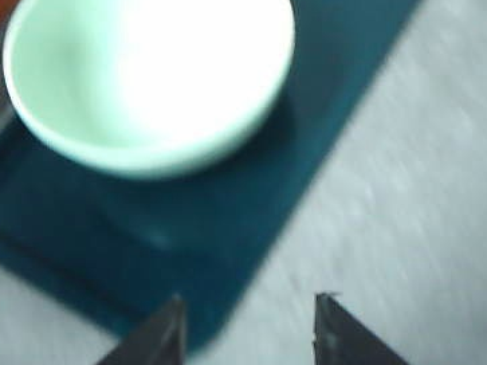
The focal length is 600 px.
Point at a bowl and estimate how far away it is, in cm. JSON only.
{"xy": [148, 47], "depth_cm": 33.1}
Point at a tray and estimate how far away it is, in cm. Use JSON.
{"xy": [109, 244], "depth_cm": 30.0}
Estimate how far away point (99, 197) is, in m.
0.312
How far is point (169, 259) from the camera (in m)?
0.293
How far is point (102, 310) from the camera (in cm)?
28.3
